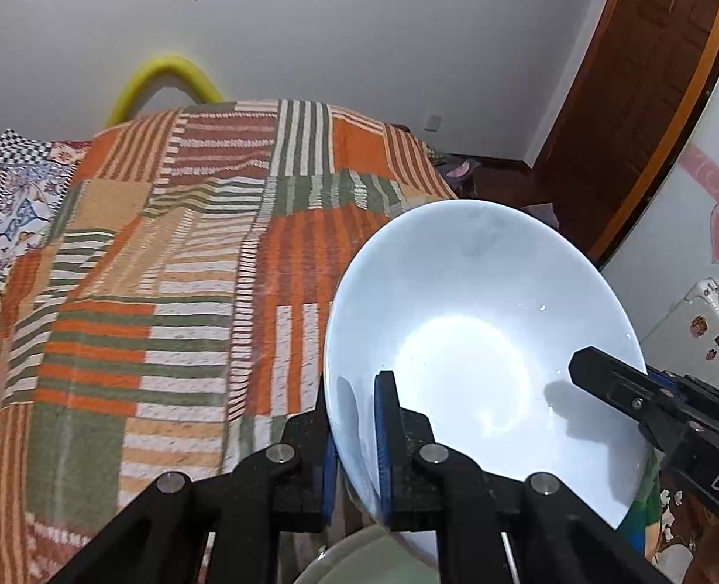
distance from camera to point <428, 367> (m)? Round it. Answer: It's 0.15 metres away.
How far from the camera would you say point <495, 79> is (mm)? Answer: Point <495, 79> sits about 1547 millimetres away.
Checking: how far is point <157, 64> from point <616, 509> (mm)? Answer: Close to 1485 millimetres.
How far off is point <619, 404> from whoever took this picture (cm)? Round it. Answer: 11 centimetres or so.
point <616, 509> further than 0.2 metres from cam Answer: no
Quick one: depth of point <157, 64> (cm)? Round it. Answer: I'd estimate 94 centimetres.
